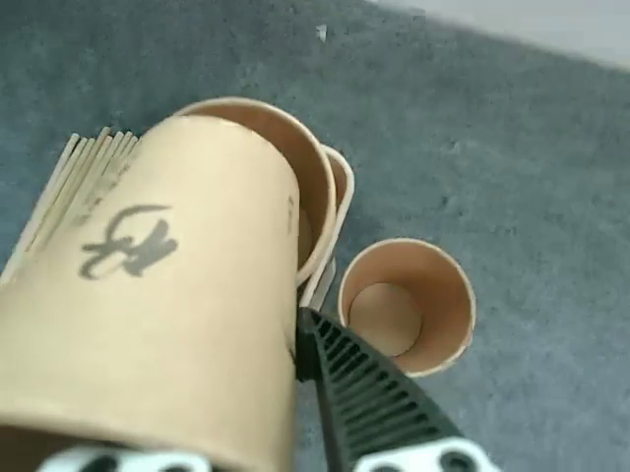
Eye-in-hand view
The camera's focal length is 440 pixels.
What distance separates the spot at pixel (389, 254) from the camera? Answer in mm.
Roughly 264 millimetres from the viewpoint.
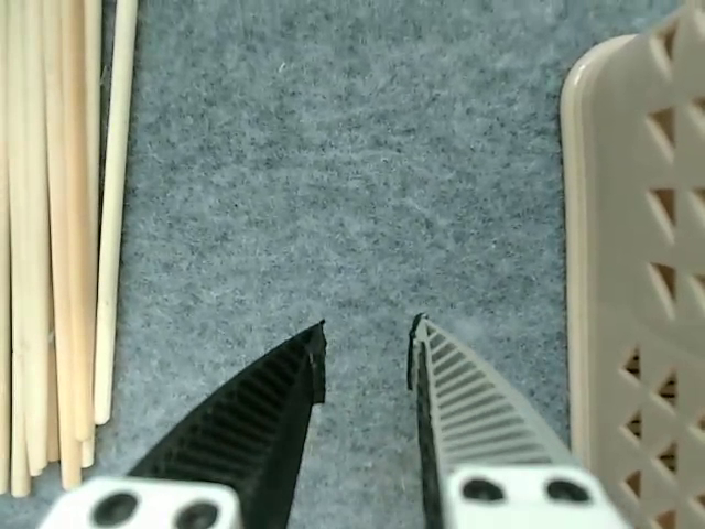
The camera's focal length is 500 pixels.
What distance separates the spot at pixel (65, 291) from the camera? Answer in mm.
Roughly 155 millimetres from the viewpoint.
